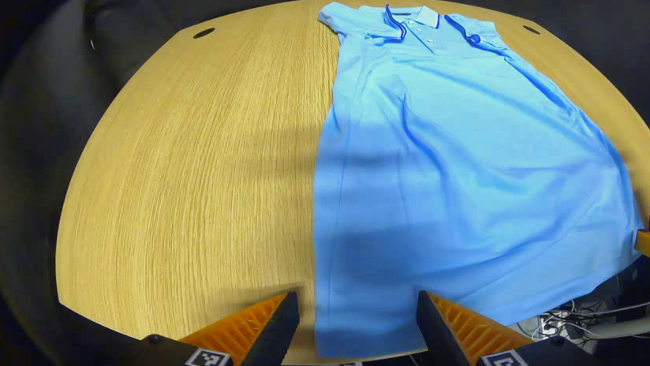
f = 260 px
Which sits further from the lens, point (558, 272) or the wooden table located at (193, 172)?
The wooden table located at (193, 172).

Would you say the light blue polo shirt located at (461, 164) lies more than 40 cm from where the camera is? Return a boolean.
False

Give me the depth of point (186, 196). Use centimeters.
~21.6 cm.

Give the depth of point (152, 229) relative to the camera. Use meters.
~0.203 m.

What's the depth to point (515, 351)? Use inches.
~2.1 in.

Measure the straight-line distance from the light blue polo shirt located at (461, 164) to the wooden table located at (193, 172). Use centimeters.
~24.9 cm.

